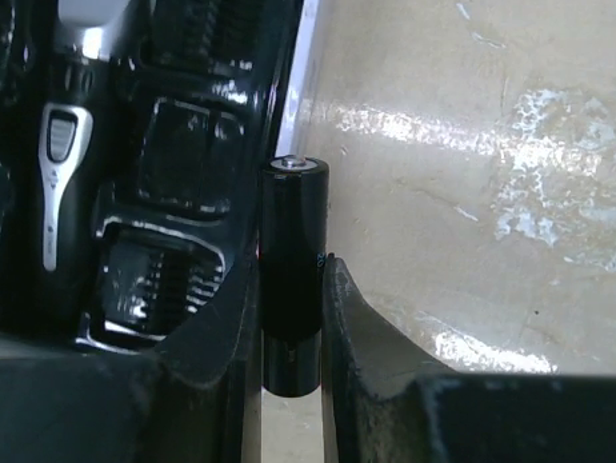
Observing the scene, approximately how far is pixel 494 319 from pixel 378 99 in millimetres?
124

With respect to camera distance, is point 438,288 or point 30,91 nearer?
point 30,91

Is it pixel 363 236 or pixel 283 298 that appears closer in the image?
pixel 283 298

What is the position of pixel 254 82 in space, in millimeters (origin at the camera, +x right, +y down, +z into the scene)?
(-23, -64, 220)

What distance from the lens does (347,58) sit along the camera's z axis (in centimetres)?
26.0

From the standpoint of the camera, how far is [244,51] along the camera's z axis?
0.22m

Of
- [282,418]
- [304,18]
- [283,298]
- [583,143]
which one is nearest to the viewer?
[283,298]

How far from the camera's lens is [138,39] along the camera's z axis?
0.22 metres

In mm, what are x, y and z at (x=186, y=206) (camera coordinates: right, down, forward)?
(-52, -11, 223)

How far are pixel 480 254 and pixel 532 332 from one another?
4.7 centimetres

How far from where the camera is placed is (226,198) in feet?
0.73

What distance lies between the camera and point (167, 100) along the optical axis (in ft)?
0.73

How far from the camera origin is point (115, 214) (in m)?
0.23

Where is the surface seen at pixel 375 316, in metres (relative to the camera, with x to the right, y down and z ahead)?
(0.012, 0.016, 0.099)

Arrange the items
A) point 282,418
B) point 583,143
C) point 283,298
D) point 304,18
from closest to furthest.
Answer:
1. point 283,298
2. point 304,18
3. point 583,143
4. point 282,418

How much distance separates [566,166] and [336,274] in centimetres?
17.9

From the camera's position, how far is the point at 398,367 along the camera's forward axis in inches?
2.98

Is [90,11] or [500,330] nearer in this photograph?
[90,11]

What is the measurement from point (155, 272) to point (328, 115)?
0.11 meters

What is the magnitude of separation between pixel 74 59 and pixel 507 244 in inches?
8.60

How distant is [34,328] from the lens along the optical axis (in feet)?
0.77

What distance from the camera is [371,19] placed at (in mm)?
257

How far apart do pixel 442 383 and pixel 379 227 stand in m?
0.23
